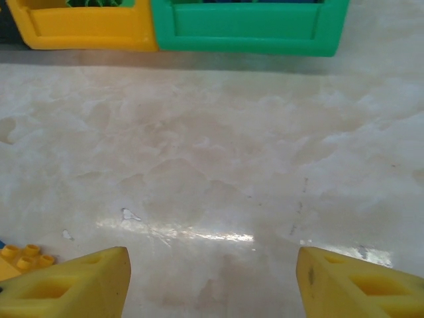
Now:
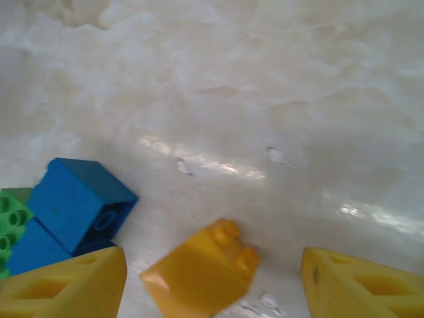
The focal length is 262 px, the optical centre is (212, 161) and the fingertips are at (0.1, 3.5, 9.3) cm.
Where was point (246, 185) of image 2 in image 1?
[109, 239]
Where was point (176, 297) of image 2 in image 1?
out of view
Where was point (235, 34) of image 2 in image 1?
[97, 136]
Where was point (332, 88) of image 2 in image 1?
[157, 162]
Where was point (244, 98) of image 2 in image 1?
[105, 177]
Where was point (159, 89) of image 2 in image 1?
[50, 181]
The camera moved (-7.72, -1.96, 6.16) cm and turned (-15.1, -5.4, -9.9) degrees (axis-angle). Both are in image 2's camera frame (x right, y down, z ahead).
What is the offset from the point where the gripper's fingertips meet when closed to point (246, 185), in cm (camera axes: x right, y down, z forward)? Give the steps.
In image 1: (109, 239)
Lens distortion: small
Corrected for the turn = (109, 239) rotated by (15.1, 5.4, 9.9) degrees = (134, 151)
Disparity in x = 134 - 246 = -112 px
Pixels from centre = 134 - 212 = -78 px
Depth = (focal length × move right - pixels from centre × move ahead) / disparity = (262 × (-7.72) - (-78) × 6.16) / (-112) = (-2022.64 - (-480.48)) / (-112) = -1542.16 / (-112) = 13.8 cm
Right of the camera = (x - centre x) × depth / focal length = (246 - 212) × 13.8 / 262 = 1.8 cm
Down from the camera = (y - centre y) × depth / focal length = (185 - 161) × 13.8 / 262 = 1.3 cm
From the fingertips = (right, down, depth) - fingertips = (1.8, 1.3, 13.8) - (0.1, 3.5, 9.3) = (1.7, -2.2, 4.5) cm
Between the fingers? no
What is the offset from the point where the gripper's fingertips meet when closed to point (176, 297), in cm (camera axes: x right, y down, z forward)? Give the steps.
In image 1: out of view, so can't triangulate
Depth by eye ≈ 11.0 cm
Right of the camera = (x - centre x) × depth / focal length = (176 - 212) × 11.0 / 262 = -1.5 cm
Down from the camera = (y - centre y) × depth / focal length = (297 - 161) × 11.0 / 262 = 5.7 cm
From the fingertips = (right, down, depth) - fingertips = (-1.5, 5.7, 11.0) - (0.1, 3.5, 9.3) = (-1.6, 2.2, 1.7) cm
Between the fingers? no
